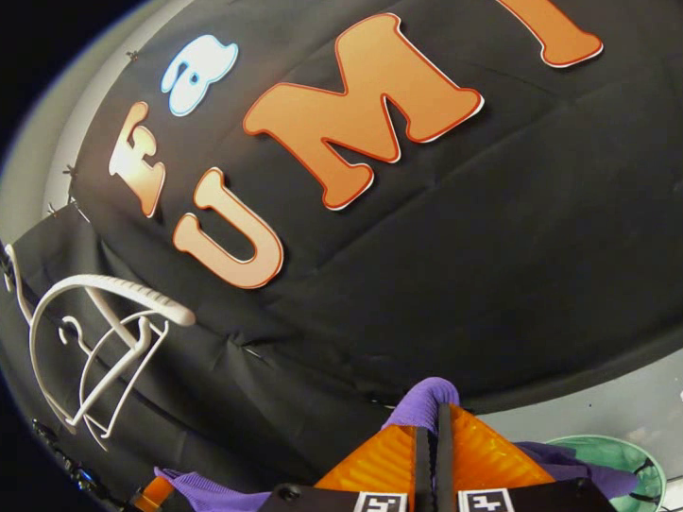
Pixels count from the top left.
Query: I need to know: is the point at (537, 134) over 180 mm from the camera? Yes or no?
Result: Yes.
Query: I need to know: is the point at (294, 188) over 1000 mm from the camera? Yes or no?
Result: No.
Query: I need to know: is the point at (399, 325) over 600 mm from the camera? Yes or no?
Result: Yes.
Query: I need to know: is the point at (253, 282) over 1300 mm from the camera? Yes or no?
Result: No.
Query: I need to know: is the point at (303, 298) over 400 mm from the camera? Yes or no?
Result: Yes.
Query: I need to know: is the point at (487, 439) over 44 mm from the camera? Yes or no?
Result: Yes.
